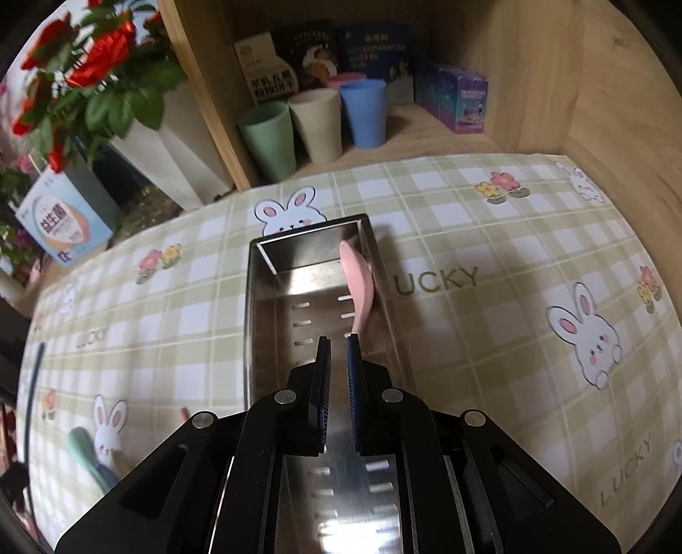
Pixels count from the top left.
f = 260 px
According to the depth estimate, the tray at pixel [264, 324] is 182 mm from the camera.
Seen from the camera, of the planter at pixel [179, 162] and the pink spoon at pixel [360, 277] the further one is the planter.
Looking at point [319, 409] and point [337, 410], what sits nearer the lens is point [319, 409].
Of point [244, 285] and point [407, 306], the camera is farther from point [244, 285].
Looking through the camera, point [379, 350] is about 175 mm away.
